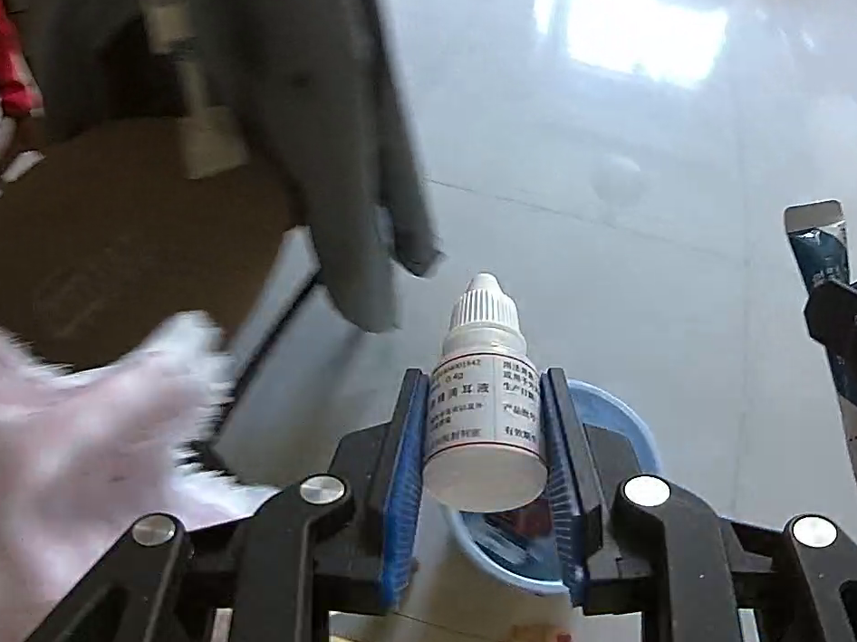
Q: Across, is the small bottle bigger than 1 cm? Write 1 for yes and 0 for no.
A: 1
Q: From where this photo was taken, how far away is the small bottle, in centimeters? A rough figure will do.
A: around 10 cm
